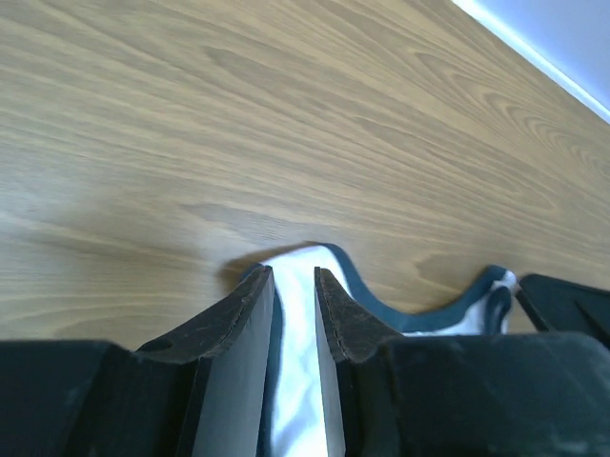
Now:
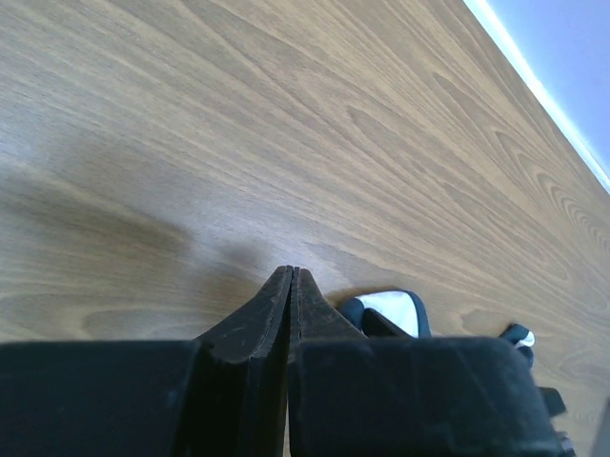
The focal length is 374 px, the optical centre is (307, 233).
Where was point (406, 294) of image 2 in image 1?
[324, 247]
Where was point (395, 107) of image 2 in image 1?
[269, 40]
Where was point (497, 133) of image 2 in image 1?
[417, 55]
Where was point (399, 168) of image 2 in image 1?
[291, 107]
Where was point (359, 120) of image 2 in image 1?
[224, 61]
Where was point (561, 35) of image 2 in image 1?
out of view
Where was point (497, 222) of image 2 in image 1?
[440, 154]
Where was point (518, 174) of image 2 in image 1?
[458, 97]
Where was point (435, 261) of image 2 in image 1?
[364, 206]
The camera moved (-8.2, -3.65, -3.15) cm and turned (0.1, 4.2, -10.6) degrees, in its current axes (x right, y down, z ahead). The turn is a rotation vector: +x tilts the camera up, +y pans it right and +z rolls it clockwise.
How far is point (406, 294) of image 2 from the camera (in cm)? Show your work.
Same point in image 1: (324, 247)
Lens distortion: small
Corrected for the turn = (324, 247) rotated by (-0.1, -4.2, 10.6) degrees = (294, 248)
Disparity in x = 294 − 406 = -112 px
Pixels from centre = 294 − 307 = -13 px
Depth = (focal length × move right − pixels from centre × move ahead) / disparity = (374 × (-8.2) − (-13) × (-3.15)) / (-112) = (-3066.8 − 40.95) / (-112) = -3107.75 / (-112) = 27.7 cm
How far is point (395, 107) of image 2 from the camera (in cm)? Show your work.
Same point in image 1: (269, 40)
Lens distortion: small
Corrected for the turn = (269, 40) rotated by (-0.1, -4.2, 10.6) degrees = (278, 33)
Disparity in x = 278 − 395 = -117 px
Pixels from centre = 278 − 307 = -29 px
Depth = (focal length × move right − pixels from centre × move ahead) / disparity = (374 × (-8.2) − (-29) × (-3.15)) / (-117) = (-3066.8 − 91.35) / (-117) = -3158.15 / (-117) = 27.0 cm
